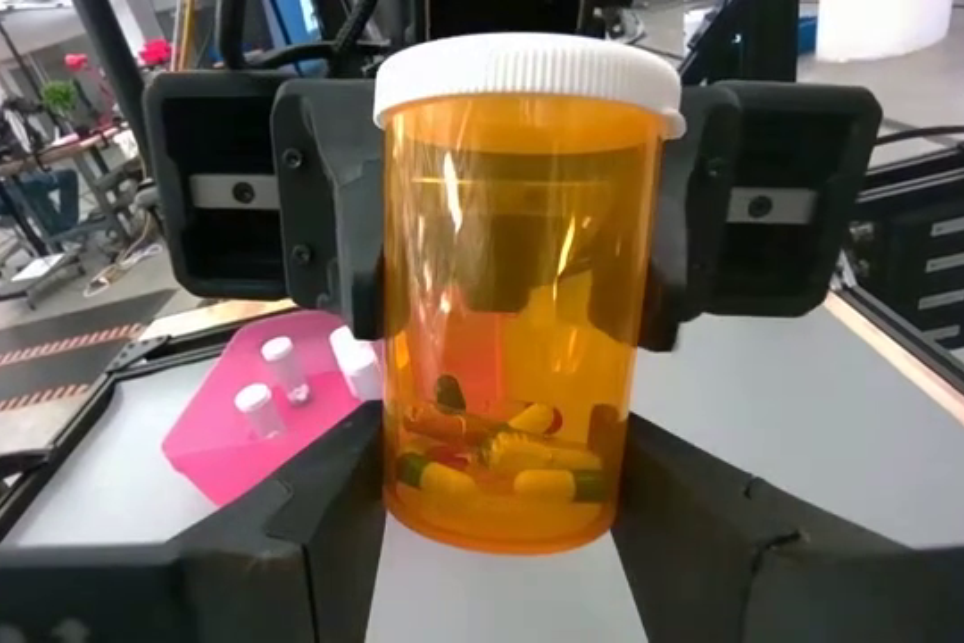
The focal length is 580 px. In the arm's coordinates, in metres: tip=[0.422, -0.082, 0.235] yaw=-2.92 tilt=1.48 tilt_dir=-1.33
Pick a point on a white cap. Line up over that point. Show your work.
White cap: pixel (486, 63)
Spot straight below the gripper: (495, 427)
Offset right in the image ≈ 0.010 m
Offset up in the image ≈ -0.010 m (measured in the arm's xy plane; from this camera angle, the point appears above the landing spot)
Image right, in the arm's axes = (cos(yaw), sin(yaw)) = (cos(-2.92), sin(-2.92)) = (-0.976, -0.220)
Image up, in the arm's axes = (-sin(yaw), cos(yaw)) = (0.220, -0.976)
Move = offset right · image right + offset up · image up = 0.010 · (-0.976, -0.220) + (-0.010) · (0.220, -0.976) = (-0.012, 0.008) m
New position = tip + move = (0.422, -0.082) + (-0.012, 0.008) = (0.410, -0.074) m
Distance to move = √((-0.012)² + 0.008²) = 0.014 m
Already lined up (within 0.02 m)? 0.014 < 0.02, so yes
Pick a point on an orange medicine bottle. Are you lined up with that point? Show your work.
Orange medicine bottle: pixel (527, 118)
Spot straight below the gripper: (495, 427)
Offset right in the image ≈ 0.013 m
Offset up in the image ≈ -0.013 m (measured in the arm's xy plane; from this camera angle, the point appears above the landing spot)
Image right, in the arm's axes = (cos(yaw), sin(yaw)) = (cos(-2.92), sin(-2.92)) = (-0.976, -0.220)
Image up, in the arm's axes = (-sin(yaw), cos(yaw)) = (0.220, -0.976)
Move = offset right · image right + offset up · image up = 0.013 · (-0.976, -0.220) + (-0.013) · (0.220, -0.976) = (-0.016, 0.010) m
New position = tip + move = (0.422, -0.082) + (-0.016, 0.010) = (0.406, -0.072) m
Distance to move = √((-0.016)² + 0.010²) = 0.019 m
Lined up (within 0.02 m)? 0.019 < 0.02, so yes
